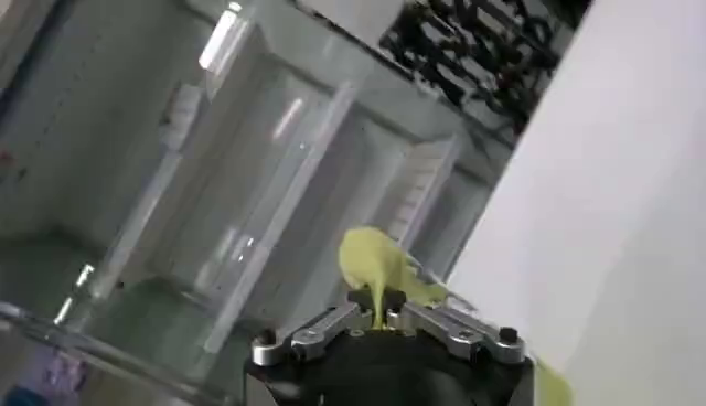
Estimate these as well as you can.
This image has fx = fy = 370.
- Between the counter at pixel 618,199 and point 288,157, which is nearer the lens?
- The counter at pixel 618,199
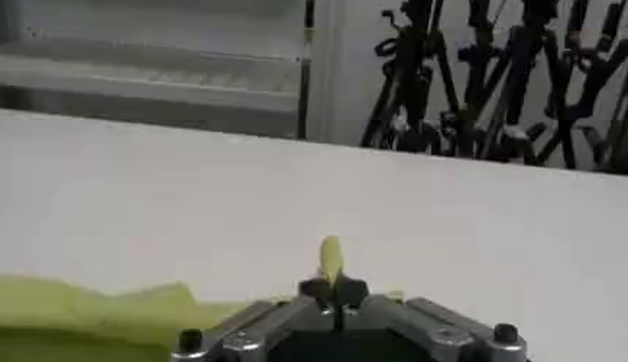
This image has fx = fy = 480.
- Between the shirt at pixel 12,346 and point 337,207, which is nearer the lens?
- The shirt at pixel 12,346
